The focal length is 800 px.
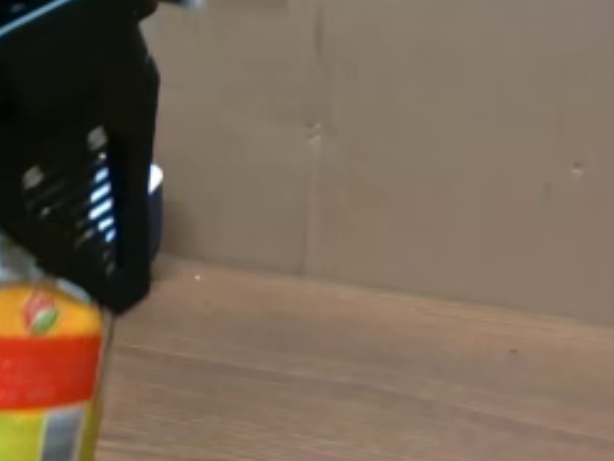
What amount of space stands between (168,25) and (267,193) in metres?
0.148

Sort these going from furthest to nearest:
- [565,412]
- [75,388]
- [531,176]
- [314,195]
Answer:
[314,195]
[531,176]
[565,412]
[75,388]

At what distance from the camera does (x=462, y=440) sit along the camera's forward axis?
450 millimetres

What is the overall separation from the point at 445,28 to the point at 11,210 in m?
0.426

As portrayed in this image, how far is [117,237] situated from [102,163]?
0.089 feet

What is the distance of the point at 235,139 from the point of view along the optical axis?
25.23 inches

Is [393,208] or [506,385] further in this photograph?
[393,208]

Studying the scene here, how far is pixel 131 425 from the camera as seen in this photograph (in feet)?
1.448

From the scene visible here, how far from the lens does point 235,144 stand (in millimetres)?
642

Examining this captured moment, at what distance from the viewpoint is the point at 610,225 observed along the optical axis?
58.7 centimetres

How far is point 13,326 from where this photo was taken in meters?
0.235

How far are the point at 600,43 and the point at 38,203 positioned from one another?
44.8 cm

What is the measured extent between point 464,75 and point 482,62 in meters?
0.014

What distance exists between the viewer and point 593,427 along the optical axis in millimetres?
471

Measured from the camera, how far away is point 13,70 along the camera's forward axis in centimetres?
19.3

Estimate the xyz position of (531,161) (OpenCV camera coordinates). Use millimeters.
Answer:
(162, -49, 588)

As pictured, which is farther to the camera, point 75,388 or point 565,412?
point 565,412

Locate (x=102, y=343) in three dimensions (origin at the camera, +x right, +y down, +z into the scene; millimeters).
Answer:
(-68, 38, 263)

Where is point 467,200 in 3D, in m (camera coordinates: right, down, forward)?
(0.120, -0.021, 0.608)

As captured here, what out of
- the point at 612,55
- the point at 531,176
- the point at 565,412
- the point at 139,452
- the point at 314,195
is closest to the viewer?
the point at 139,452

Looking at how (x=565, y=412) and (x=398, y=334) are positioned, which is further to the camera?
(x=398, y=334)

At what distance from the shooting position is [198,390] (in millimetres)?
481

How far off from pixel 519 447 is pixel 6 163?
0.342m
